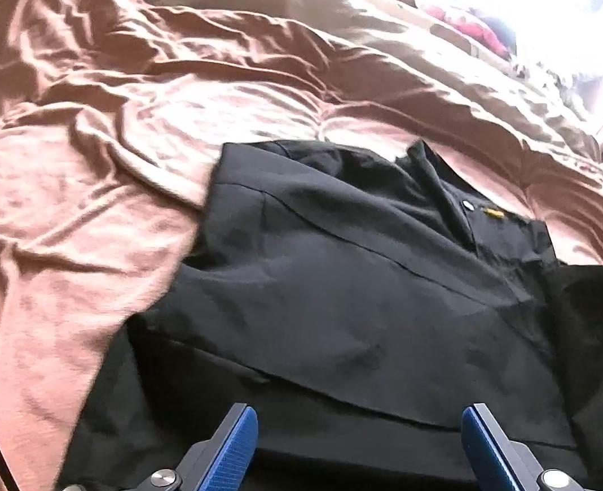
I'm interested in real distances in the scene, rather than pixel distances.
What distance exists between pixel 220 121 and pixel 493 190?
404 mm

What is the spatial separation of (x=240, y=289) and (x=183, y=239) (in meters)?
0.07

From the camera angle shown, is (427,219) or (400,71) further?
(400,71)

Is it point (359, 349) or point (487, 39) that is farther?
point (487, 39)

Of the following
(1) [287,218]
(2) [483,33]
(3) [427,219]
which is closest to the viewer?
(1) [287,218]

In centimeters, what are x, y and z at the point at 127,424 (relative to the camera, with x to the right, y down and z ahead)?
(-8.0, 7.3, 12.5)

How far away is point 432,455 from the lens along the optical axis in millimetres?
151

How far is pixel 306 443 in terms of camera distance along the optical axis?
0.464ft

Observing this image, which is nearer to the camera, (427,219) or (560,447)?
(560,447)

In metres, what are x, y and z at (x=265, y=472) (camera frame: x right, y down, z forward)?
(-0.020, 0.099, 0.132)

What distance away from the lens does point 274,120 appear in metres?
0.41

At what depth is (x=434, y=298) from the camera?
9.33 inches

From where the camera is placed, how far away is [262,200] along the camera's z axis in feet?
0.80

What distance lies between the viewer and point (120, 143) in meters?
0.29

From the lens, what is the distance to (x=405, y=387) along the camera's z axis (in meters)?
0.18

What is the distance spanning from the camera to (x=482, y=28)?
3.685 feet

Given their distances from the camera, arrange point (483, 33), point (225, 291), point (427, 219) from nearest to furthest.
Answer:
1. point (225, 291)
2. point (427, 219)
3. point (483, 33)

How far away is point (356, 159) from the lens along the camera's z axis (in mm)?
335

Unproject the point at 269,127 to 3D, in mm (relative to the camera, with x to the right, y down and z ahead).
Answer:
(-40, -139, 393)

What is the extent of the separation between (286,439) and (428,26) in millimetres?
1417

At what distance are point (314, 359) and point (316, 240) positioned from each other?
9.2 centimetres

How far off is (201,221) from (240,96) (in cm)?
27.1

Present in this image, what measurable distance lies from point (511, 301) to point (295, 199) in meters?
0.20
